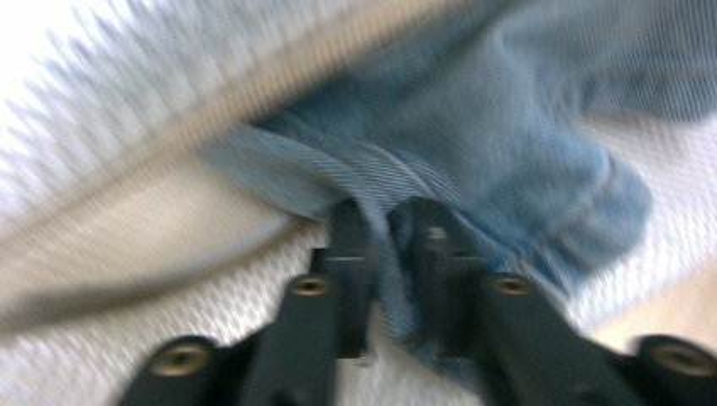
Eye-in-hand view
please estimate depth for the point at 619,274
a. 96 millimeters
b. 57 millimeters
a
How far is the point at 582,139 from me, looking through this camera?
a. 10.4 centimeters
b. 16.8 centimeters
a
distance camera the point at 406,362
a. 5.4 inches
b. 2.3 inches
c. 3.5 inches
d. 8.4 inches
c
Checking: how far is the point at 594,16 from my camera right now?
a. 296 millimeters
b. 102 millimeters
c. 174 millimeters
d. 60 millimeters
b
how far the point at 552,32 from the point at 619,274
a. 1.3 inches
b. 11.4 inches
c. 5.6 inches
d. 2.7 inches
d
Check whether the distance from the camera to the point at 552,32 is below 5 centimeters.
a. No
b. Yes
a
